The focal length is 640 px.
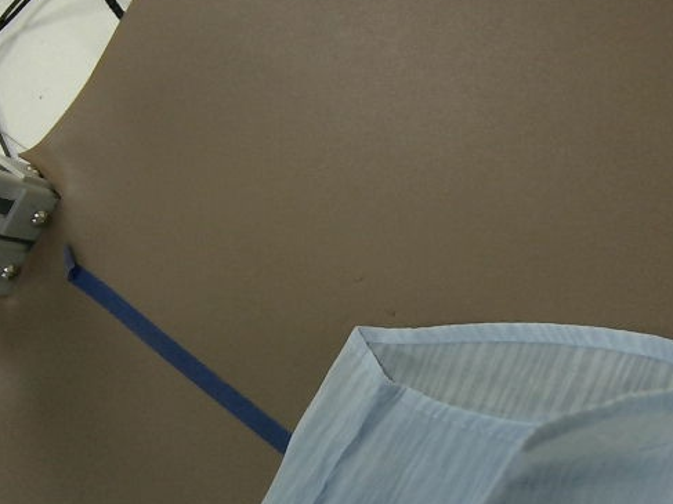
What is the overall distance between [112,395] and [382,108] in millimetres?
188

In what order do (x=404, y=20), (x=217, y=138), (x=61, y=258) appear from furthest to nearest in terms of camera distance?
(x=61, y=258) → (x=217, y=138) → (x=404, y=20)

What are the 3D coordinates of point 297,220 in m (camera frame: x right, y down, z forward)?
(-0.017, -0.014, 0.292)

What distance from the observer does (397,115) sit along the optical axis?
0.925ft

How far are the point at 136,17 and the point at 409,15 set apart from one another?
151 millimetres

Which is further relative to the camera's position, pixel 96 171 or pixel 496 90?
pixel 96 171

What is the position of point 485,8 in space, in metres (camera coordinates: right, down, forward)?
(0.064, -0.104, 0.274)

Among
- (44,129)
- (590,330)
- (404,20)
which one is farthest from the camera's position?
(44,129)

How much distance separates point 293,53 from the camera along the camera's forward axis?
12.10 inches

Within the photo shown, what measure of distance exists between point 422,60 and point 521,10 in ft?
0.150

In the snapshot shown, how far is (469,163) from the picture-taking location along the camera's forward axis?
266 millimetres

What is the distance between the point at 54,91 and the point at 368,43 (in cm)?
31.5

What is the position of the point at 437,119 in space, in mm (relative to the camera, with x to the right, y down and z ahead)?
(43, -57, 275)

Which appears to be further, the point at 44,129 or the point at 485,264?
the point at 44,129

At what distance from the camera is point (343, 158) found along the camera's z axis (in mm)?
289

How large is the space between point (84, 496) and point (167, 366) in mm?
77

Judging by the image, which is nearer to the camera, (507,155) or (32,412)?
(507,155)

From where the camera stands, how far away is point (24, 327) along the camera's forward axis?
0.343 m

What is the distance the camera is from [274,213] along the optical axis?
298 millimetres

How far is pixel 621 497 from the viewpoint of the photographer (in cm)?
22.1

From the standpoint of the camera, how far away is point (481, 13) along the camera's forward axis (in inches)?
10.81

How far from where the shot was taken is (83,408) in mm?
321

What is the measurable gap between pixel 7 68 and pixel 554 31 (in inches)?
17.57
